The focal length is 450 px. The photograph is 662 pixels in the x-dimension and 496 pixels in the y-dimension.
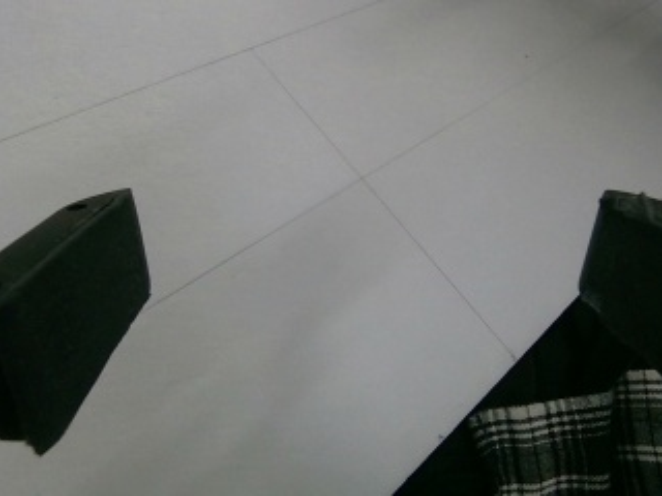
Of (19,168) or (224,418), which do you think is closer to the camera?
(224,418)

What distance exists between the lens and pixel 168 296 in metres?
0.17

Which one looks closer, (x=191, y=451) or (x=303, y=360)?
(x=191, y=451)

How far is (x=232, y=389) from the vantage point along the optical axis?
0.538ft

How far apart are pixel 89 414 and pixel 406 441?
11.3cm

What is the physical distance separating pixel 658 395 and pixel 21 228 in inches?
11.44

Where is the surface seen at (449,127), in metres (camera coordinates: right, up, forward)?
(0.065, 0.066, 0.244)

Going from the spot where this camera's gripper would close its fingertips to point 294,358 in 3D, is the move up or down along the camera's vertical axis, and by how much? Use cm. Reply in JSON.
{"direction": "down", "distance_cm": 4.7}

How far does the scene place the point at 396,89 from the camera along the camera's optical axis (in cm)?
24.6

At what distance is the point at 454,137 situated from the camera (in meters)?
0.24

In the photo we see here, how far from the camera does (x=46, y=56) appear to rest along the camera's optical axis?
204mm

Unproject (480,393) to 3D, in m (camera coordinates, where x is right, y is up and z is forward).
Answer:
(0.062, -0.060, 0.185)

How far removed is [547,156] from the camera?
0.25 m

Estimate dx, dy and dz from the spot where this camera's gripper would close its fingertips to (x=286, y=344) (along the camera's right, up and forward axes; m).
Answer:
(-0.023, -0.042, 0.068)

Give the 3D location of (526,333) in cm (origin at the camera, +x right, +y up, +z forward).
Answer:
(8.9, -3.9, 20.2)

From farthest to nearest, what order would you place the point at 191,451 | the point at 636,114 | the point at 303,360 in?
the point at 636,114
the point at 303,360
the point at 191,451

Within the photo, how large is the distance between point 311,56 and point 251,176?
8.5 centimetres

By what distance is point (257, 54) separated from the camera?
0.766 ft

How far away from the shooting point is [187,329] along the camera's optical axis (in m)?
0.17

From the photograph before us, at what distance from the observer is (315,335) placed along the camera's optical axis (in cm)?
17.9

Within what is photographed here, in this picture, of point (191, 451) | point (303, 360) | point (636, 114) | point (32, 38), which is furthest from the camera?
point (636, 114)

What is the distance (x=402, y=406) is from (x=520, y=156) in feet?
0.51

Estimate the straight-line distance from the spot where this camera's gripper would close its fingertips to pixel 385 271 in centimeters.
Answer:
9.4

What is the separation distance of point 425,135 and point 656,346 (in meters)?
0.18

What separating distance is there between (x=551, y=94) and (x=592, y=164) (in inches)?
2.05

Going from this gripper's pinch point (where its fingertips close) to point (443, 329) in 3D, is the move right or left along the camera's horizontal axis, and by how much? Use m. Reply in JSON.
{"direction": "right", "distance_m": 0.043}

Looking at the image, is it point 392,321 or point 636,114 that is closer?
point 392,321
